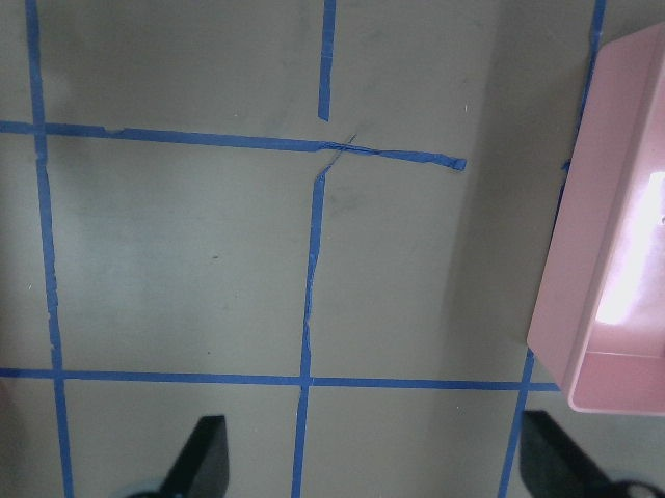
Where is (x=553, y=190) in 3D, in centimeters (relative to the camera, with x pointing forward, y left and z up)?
(46.3, -21.0, 5.8)

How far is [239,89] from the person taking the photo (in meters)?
0.416

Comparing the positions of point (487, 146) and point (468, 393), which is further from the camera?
point (468, 393)

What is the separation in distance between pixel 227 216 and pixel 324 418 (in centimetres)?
23.8

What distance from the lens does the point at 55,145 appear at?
0.416m

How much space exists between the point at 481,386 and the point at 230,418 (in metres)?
0.269

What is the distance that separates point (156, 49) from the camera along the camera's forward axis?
0.402m

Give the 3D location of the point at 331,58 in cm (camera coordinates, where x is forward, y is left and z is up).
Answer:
(41.4, 0.2, 16.5)

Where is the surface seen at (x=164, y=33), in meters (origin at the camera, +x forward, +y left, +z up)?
(0.399, 0.140, 0.180)

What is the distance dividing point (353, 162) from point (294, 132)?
0.196 feet

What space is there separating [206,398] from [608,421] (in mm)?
447

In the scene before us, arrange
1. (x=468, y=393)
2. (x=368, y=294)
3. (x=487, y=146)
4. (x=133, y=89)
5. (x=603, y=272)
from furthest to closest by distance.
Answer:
1. (x=468, y=393)
2. (x=368, y=294)
3. (x=487, y=146)
4. (x=133, y=89)
5. (x=603, y=272)

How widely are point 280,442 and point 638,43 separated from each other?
0.493 m

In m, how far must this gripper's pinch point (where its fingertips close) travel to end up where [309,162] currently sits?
0.311

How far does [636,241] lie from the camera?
48.3 cm

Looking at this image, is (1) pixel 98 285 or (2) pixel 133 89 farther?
(1) pixel 98 285

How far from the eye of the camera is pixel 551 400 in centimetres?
53.0

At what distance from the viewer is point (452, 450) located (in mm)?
538

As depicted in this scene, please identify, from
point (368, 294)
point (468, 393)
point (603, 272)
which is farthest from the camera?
point (468, 393)

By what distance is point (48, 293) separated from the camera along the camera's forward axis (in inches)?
17.79

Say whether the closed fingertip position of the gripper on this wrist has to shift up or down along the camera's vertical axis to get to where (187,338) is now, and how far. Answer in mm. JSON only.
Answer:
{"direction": "down", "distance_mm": 29}

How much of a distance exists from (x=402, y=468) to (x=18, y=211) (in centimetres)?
46.8

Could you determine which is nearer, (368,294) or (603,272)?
(603,272)

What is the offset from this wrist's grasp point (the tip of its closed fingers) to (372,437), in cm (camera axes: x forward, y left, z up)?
(36.4, -3.0, -14.6)

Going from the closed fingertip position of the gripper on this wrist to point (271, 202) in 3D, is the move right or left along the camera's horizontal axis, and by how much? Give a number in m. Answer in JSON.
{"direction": "left", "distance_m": 0.069}

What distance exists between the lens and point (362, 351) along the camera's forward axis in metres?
0.495

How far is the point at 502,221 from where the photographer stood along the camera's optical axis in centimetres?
46.7
